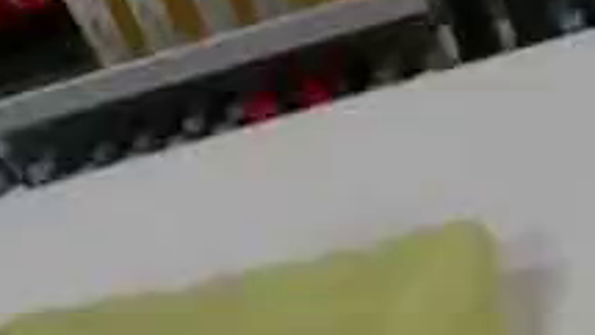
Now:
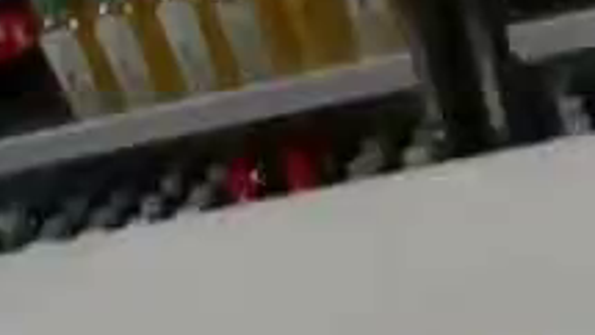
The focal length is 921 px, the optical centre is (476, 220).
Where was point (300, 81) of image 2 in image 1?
[314, 13]
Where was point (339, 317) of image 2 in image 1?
[396, 193]
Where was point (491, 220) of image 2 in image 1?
[521, 104]
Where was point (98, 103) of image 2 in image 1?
[122, 48]
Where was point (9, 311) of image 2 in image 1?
[93, 219]
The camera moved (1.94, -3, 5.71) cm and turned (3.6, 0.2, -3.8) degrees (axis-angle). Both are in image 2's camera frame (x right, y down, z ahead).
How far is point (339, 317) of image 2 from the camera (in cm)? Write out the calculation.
Match in image 1: (396, 193)
Lens distortion: small
Without the rotation = (396, 193) rotated by (-3.6, -0.2, 3.8) degrees = (393, 245)
Shift in y = 245 - 317 = -72 px
Pixels from centre = 245 - 220 = 25 px
Depth = (focal length · move down - pixels from centre · move ahead) / shift = (921 · (-3) - 25 · 5.71) / (-72) = (-2763 - 142.75) / (-72) = -2905.75 / (-72) = 40.4 cm
